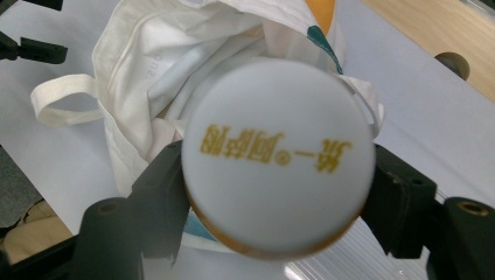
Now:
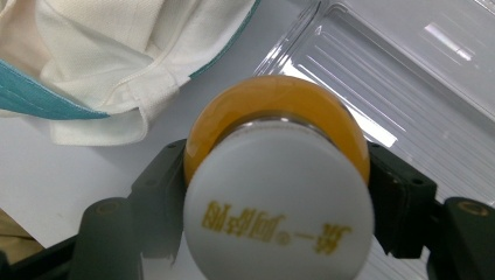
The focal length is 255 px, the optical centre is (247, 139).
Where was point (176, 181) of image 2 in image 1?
on the gripper
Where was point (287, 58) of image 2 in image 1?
hidden
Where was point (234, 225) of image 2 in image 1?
moved
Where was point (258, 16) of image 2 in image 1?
hidden
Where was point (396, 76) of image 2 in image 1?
hidden
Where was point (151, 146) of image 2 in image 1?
hidden
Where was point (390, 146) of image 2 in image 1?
hidden
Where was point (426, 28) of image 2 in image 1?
hidden
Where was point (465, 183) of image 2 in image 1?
out of view
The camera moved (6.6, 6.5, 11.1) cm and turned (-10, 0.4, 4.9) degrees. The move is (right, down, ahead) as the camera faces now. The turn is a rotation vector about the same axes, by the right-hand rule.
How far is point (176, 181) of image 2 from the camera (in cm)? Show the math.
Same point in image 1: it moves with the camera, so can't triangulate
Depth by eye ≈ 7.9 cm
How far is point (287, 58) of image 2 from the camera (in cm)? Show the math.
Same point in image 1: hidden, so can't triangulate
Depth by eye ≈ 21.1 cm
